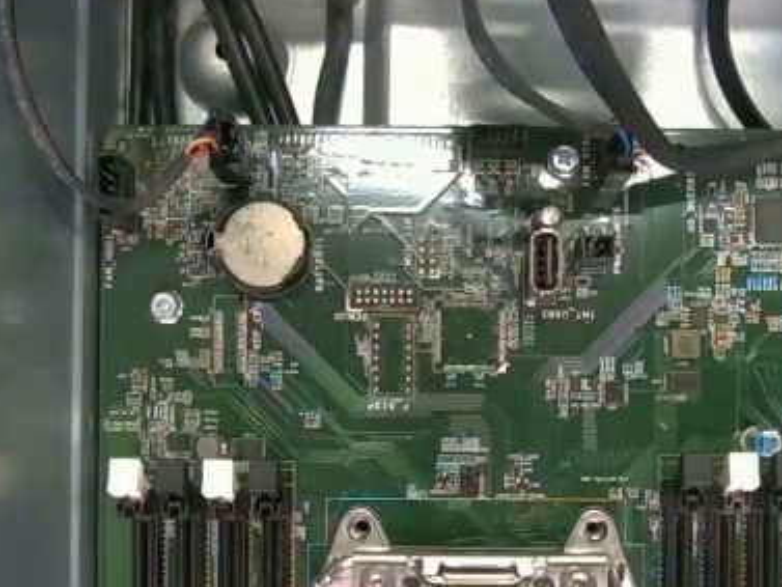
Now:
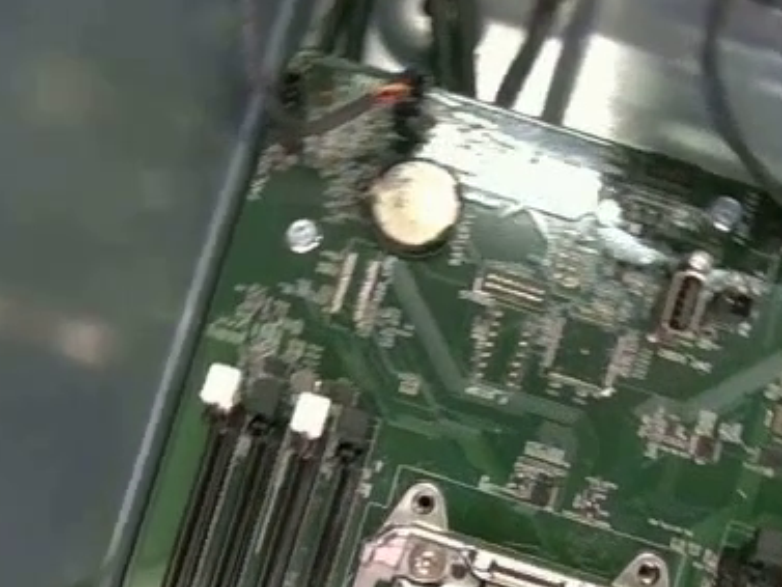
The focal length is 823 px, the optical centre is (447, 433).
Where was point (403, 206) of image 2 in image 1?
[251, 251]
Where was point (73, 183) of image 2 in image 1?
out of view
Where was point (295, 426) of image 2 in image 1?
[208, 494]
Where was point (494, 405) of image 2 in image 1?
[398, 414]
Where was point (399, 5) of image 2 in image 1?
[196, 57]
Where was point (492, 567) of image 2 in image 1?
[442, 570]
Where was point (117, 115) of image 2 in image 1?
out of view
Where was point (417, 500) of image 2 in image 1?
[353, 528]
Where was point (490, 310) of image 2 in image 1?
[367, 324]
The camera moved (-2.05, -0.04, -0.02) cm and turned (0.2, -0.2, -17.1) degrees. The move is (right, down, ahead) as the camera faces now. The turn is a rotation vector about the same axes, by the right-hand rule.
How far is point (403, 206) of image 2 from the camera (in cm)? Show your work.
In image 1: (251, 251)
Lens distortion: small
Without the rotation = (251, 251) rotated by (-0.2, 0.2, 17.1) degrees = (316, 205)
Parallax in x = 316 − 403 = -87 px
Pixels from centre = 316 − 447 = -131 px
Depth = (focal length × move right − pixels from centre × move ahead) / parallax = (823 × (-2.05) − (-131) × (-0.02)) / (-87) = (-1687.15 − 2.62) / (-87) = -1689.77 / (-87) = 19.4 cm
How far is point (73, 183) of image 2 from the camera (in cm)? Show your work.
In image 1: out of view, so can't triangulate
Estimated depth ≈ 12.6 cm
